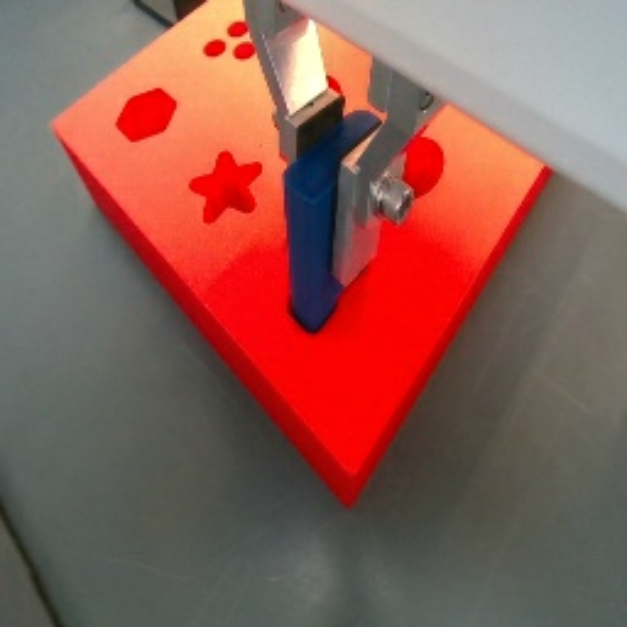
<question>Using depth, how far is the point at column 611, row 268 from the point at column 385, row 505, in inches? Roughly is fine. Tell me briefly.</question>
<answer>Looks like 7 inches.</answer>
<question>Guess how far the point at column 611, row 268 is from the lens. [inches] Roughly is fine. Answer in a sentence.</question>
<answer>I'd say 9 inches.</answer>
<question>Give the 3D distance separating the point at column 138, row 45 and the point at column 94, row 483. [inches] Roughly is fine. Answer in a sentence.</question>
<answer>The distance is about 11 inches.</answer>
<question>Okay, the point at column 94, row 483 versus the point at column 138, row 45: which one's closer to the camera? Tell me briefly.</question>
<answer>the point at column 94, row 483</answer>
